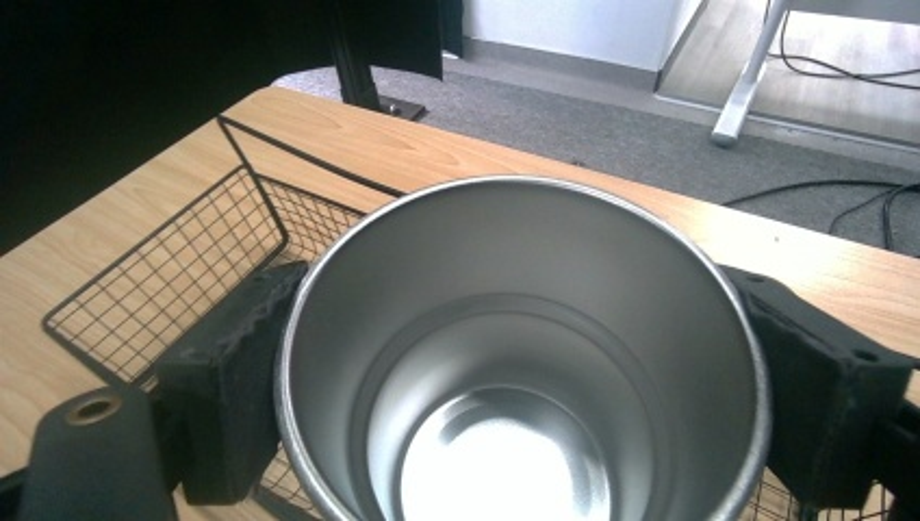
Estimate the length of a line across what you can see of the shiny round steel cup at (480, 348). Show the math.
Real size ≈ 7.1 cm
Opposite edges: (283, 348), (758, 348)
Apparent size = 758 - 283 = 475 px
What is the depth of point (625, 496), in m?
0.09
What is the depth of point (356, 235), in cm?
8.3
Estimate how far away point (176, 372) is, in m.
0.06
